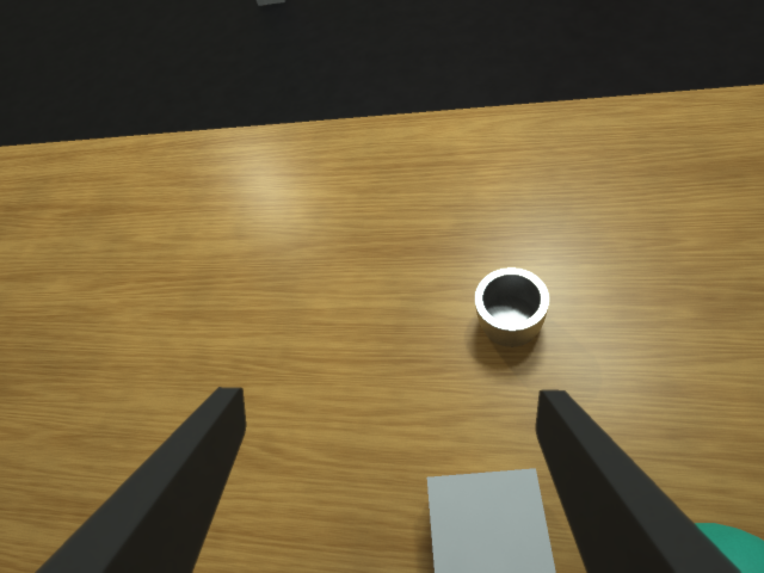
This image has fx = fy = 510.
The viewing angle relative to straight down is 34 deg.
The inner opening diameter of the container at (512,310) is 0.03 metres.
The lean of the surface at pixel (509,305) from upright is 90 deg.
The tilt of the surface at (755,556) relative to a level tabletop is 36 deg.
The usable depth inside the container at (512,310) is 0.02 metres.
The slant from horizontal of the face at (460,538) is 0 deg.
